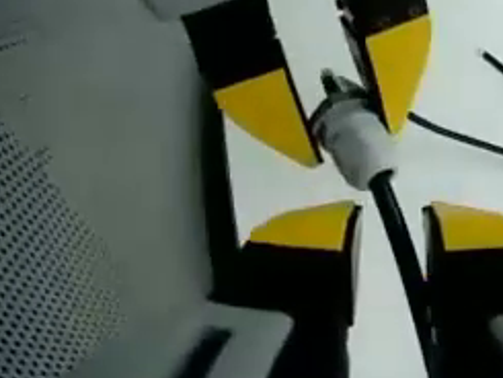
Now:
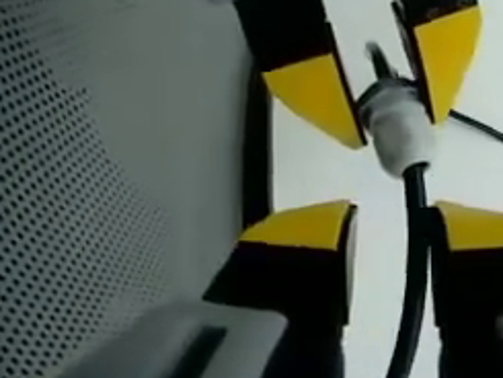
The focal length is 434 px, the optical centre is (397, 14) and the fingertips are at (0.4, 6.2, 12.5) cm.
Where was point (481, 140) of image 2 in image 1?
[444, 145]
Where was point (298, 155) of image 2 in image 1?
[254, 177]
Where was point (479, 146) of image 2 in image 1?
[442, 152]
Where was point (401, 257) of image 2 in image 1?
[389, 263]
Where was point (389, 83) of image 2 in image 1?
[340, 97]
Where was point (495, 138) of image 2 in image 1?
[460, 141]
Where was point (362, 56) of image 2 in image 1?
[311, 74]
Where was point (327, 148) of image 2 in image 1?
[283, 169]
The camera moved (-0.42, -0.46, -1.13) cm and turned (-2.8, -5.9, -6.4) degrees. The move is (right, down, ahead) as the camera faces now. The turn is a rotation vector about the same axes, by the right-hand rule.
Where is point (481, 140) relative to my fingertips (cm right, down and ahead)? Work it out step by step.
Match in image 1: (444, 145)
Lens distortion: small
Without the rotation = (444, 145) rotated by (2.8, 5.9, 6.4) degrees = (475, 131)
Disparity in y = 131 − 140 = -9 px, too small to triangulate
Depth by eye ≈ 36.5 cm
Right of the camera ≈ 7.4 cm
Down from the camera ≈ 11.1 cm
Offset = (right, down, depth) − fingertips = (7.4, 11.1, 36.5) − (0.4, 6.2, 12.5) = (7.0, 4.9, 24.0) cm
Would the fingertips close on that exact spot? no
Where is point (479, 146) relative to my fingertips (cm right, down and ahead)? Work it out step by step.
Match in image 1: (442, 152)
Lens distortion: small
Without the rotation = (442, 152) rotated by (2.8, 5.9, 6.4) degrees = (472, 137)
Disparity in y = 137 − 146 = -9 px, too small to triangulate
Depth by eye ≈ 35.9 cm
Right of the camera ≈ 7.1 cm
Down from the camera ≈ 11.5 cm
Offset = (right, down, depth) − fingertips = (7.1, 11.5, 35.9) − (0.4, 6.2, 12.5) = (6.7, 5.3, 23.4) cm
Would the fingertips close on that exact spot? no
